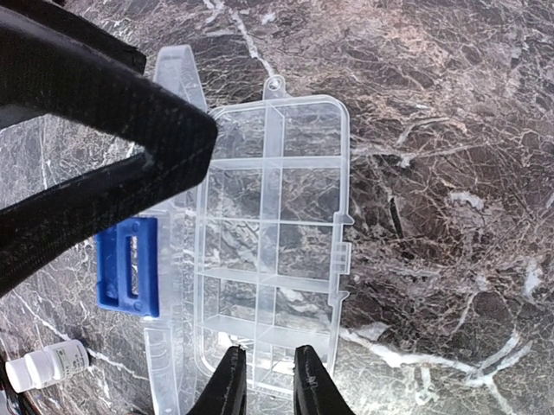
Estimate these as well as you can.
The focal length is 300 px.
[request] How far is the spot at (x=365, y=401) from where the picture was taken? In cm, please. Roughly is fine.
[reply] Approximately 11 cm
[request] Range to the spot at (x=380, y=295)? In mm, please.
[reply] Approximately 115 mm
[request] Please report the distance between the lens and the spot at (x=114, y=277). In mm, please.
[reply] Approximately 68 mm
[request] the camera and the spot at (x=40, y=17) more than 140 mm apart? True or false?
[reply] False
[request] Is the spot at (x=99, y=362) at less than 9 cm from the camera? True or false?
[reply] False
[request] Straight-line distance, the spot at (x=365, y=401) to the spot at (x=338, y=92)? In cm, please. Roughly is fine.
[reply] Approximately 14 cm
